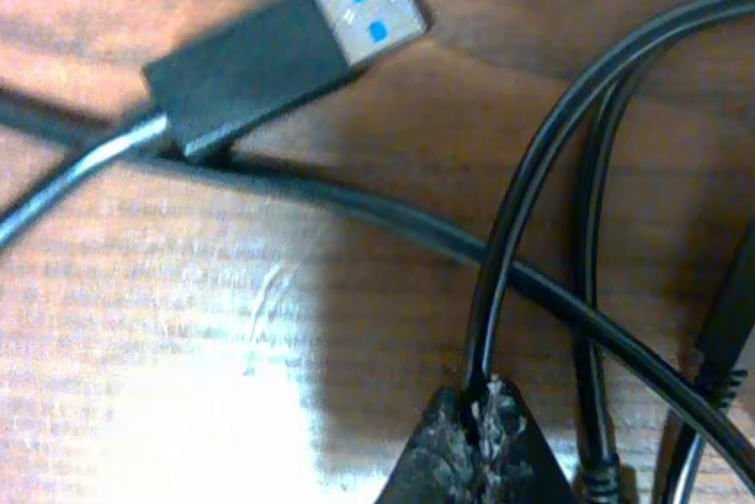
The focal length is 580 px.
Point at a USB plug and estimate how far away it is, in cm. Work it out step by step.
Pixel: (278, 57)
Edge pixels: (262, 6), (311, 97)
Span in the image = √((311 - 262)² + (97 - 6)²) = 103 px
Physical span ≈ 1.4 cm
Distance = focal length × physical span / span in the image = 580 × 1.4 / 103 = 7.9 cm
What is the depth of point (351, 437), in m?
0.100
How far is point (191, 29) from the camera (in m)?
0.089
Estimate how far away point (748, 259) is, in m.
0.086
